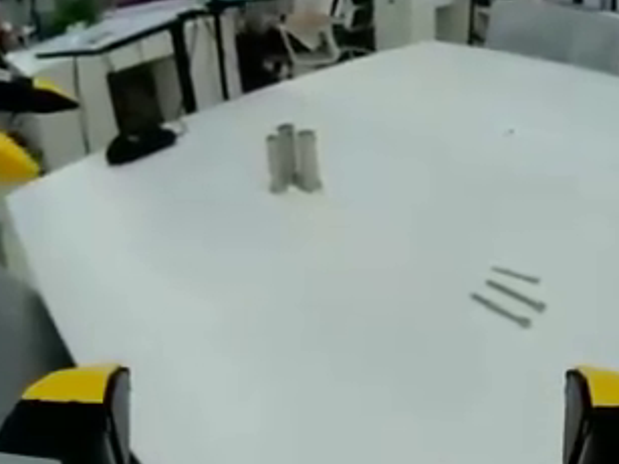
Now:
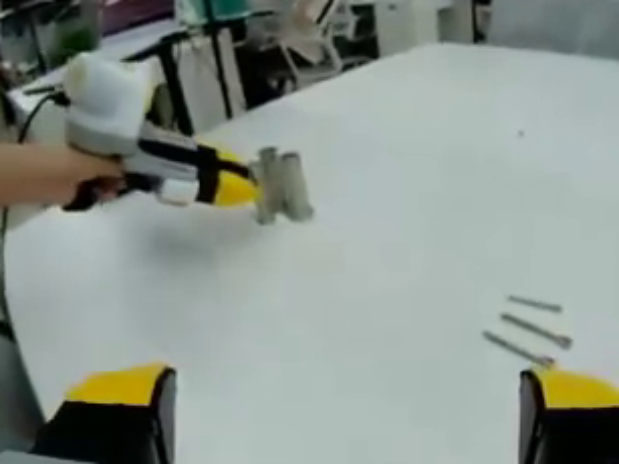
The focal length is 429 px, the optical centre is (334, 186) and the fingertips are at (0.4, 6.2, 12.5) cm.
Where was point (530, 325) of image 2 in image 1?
[510, 291]
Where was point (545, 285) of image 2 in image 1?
[529, 265]
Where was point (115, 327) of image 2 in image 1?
[133, 277]
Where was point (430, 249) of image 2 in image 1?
[427, 226]
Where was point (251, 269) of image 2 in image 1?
[263, 235]
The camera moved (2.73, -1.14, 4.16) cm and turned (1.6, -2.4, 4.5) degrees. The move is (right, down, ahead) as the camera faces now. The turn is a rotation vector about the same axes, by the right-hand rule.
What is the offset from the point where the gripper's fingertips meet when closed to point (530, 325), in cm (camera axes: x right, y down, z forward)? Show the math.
In image 1: (510, 291)
Lens distortion: too large to triangulate
Estimated depth: about 25.0 cm
Right of the camera: about 12.9 cm
Down from the camera: about 9.1 cm
From the fingertips = (right, down, depth) - fingertips = (12.9, 9.1, 25.0) - (0.4, 6.2, 12.5) = (12.5, 2.9, 12.5) cm
Between the fingers? no
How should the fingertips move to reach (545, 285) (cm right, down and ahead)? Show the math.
In image 1: (529, 265)
Lens distortion: too large to triangulate
Estimated depth: about 27.9 cm
Right of the camera: about 15.3 cm
Down from the camera: about 7.2 cm
From the fingertips = (right, down, depth) - fingertips = (15.3, 7.2, 27.9) - (0.4, 6.2, 12.5) = (14.9, 1.0, 15.4) cm
Between the fingers? no
